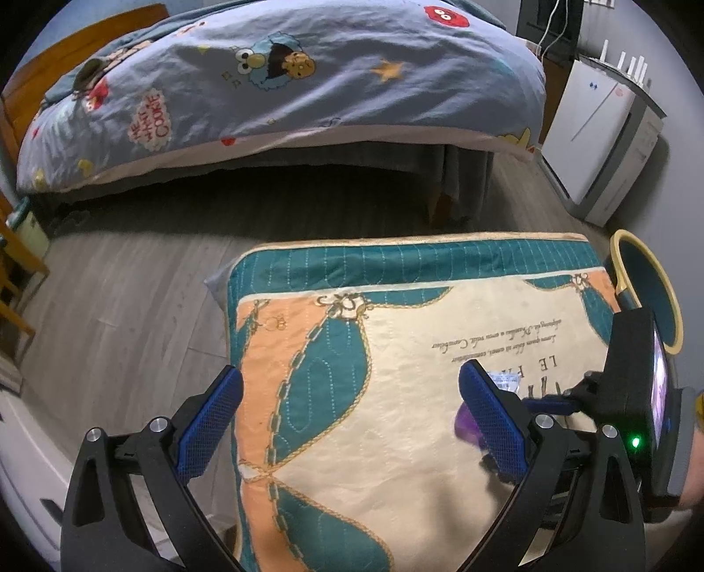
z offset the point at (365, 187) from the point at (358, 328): 46.4 centimetres
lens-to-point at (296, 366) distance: 22.3 centimetres
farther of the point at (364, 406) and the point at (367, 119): The point at (367, 119)
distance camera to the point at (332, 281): 26.4 centimetres
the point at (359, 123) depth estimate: 38.1 centimetres
